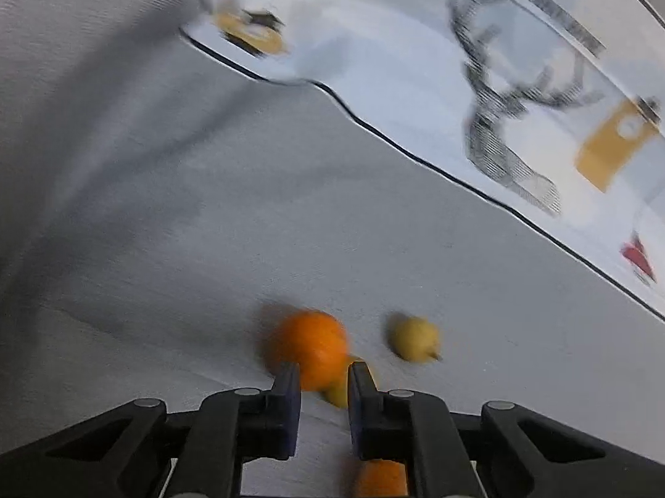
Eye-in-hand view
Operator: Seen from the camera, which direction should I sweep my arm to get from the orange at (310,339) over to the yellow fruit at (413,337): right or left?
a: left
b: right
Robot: b
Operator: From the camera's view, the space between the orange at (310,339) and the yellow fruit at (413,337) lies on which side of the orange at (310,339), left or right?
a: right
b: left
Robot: a
